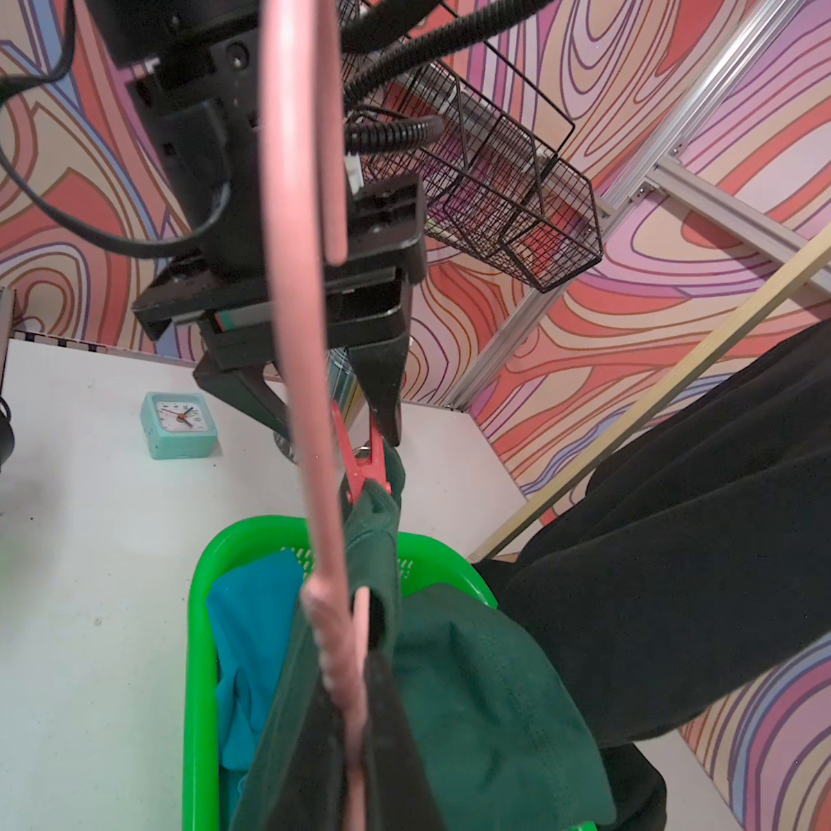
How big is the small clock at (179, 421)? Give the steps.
Real size ≈ 6.8 cm
Edge pixels: (179, 392), (179, 459)
Size in the image = 459 - 392 = 67 px
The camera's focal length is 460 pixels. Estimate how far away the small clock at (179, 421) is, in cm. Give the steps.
Distance = focal length × real size / size in the image = 460 × 6.8 / 67 = 46.7 cm
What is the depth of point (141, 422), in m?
0.473
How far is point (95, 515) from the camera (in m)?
0.388
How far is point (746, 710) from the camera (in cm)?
56.0
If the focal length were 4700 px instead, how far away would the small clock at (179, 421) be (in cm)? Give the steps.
Distance = focal length × real size / size in the image = 4700 × 6.8 / 67 = 477.0 cm
